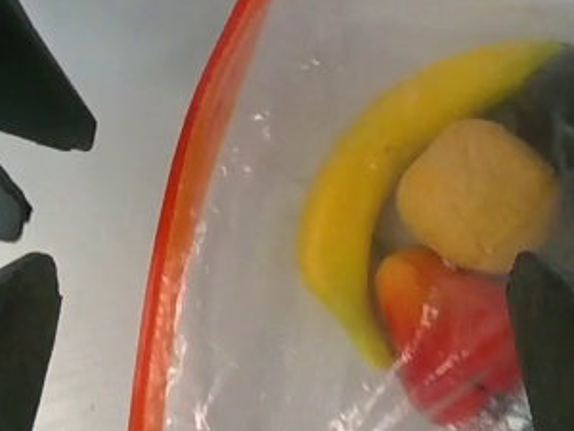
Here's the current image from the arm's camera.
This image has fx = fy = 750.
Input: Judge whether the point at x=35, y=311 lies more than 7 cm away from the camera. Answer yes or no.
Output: Yes
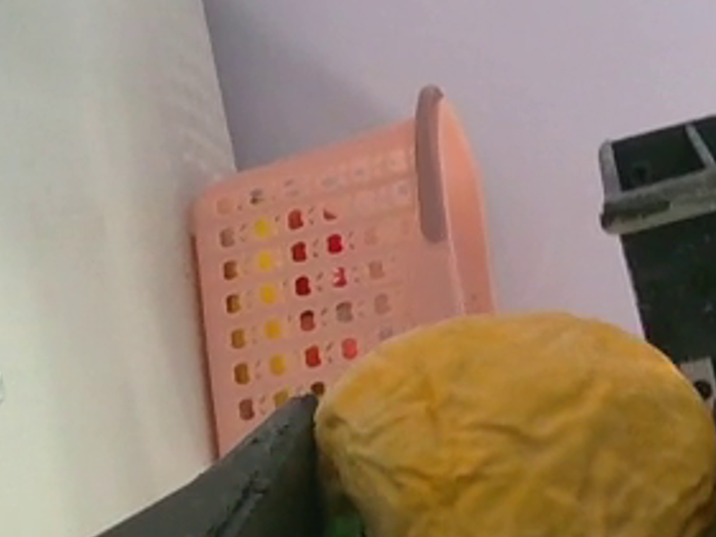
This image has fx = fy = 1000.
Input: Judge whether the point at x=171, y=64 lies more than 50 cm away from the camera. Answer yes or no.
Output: Yes
